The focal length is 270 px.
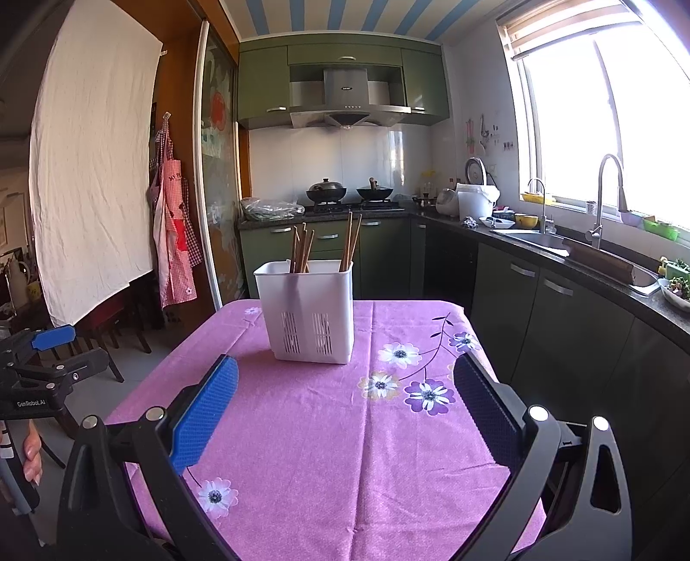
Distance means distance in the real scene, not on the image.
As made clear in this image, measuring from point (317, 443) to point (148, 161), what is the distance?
1.561 metres

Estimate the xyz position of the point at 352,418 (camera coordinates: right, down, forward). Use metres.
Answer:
(0.012, 0.171, 0.310)

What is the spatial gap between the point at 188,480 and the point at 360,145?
252.0cm

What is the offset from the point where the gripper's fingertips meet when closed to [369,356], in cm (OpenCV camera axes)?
(4.4, 8.4, 30.8)

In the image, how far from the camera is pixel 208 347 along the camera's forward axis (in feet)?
1.559

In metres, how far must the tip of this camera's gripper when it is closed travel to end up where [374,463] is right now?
0.198

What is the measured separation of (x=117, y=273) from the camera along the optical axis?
0.853 m

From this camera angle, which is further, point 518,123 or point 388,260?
point 388,260

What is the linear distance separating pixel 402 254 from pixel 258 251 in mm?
1093

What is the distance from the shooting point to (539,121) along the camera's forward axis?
1109 mm

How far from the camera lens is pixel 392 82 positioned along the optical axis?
187.7cm

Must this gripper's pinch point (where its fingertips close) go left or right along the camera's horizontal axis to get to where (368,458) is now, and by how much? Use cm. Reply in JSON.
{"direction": "right", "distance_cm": 2.8}

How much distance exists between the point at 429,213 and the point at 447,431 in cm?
169.6

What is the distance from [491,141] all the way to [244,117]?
1.854 meters

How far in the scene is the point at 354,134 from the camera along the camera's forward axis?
215.9cm

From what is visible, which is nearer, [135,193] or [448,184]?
[135,193]

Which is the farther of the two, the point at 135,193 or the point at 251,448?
the point at 135,193

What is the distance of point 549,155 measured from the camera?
113.4cm

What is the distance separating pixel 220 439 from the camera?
27.0 centimetres

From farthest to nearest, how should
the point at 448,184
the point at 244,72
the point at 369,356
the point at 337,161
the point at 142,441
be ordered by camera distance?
the point at 337,161
the point at 448,184
the point at 244,72
the point at 369,356
the point at 142,441

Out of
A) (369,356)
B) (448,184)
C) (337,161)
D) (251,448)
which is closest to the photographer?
(251,448)

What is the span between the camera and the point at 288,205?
1910 mm

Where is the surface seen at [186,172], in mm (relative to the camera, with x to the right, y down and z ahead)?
(-825, -595, 1139)

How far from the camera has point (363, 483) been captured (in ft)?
0.717

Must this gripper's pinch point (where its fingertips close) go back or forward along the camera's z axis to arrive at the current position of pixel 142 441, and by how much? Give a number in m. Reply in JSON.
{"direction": "back", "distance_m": 0.080}

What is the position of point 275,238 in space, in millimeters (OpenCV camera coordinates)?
(-486, -334, 1866)

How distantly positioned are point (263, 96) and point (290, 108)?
28.1 centimetres
